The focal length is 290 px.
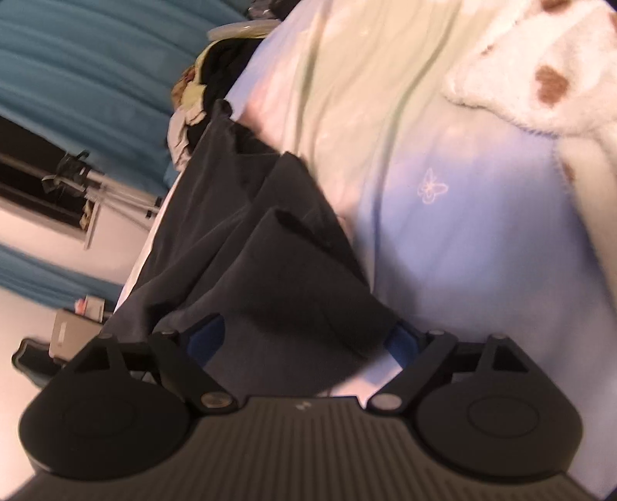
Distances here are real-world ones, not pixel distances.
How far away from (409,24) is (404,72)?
0.070 meters

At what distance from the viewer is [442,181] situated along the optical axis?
151 millimetres

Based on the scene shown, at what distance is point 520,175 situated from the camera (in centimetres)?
11.6

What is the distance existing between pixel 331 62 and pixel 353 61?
0.105ft

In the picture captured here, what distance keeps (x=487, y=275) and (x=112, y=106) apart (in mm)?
1638

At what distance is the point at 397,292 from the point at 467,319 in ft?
0.148

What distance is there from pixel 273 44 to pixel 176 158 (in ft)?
2.803

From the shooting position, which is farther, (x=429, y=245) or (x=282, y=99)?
(x=282, y=99)

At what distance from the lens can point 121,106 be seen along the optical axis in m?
1.125

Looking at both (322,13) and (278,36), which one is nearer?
(322,13)

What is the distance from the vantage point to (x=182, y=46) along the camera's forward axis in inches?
41.95

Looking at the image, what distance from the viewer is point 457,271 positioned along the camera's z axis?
0.441 feet

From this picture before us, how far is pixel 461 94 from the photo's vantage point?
0.145 m

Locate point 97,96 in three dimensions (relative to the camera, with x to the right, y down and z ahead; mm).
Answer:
(-1055, -785, 1025)

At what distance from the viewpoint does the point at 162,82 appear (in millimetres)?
1146

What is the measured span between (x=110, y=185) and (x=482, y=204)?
139.5 centimetres

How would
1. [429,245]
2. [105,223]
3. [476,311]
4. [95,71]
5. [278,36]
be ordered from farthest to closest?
[105,223]
[95,71]
[278,36]
[429,245]
[476,311]

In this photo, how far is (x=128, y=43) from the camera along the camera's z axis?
93.0 centimetres

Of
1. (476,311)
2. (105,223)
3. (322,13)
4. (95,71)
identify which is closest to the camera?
(476,311)

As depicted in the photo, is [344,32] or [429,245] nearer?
[429,245]

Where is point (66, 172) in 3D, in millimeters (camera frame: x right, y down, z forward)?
(-1118, -363, 966)

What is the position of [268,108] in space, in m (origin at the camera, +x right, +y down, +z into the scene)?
(-0.044, -0.177, 0.328)

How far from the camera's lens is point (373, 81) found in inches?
8.37
